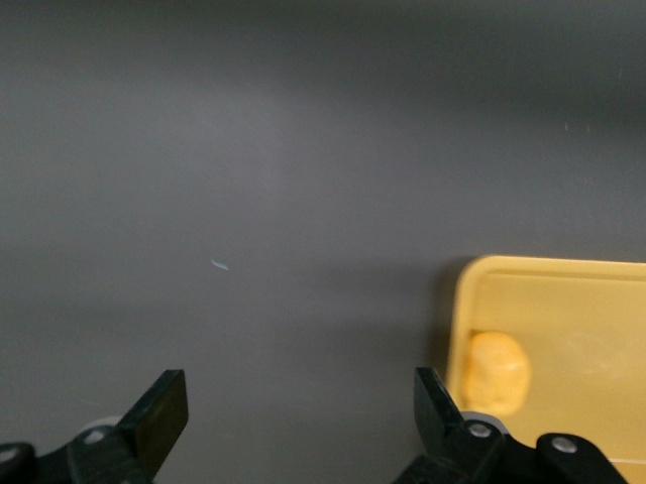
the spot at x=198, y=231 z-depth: 42.2 cm.
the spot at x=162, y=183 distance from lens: 41.5 cm.
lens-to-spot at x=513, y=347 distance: 39.3 cm.
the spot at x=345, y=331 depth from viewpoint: 43.7 cm.
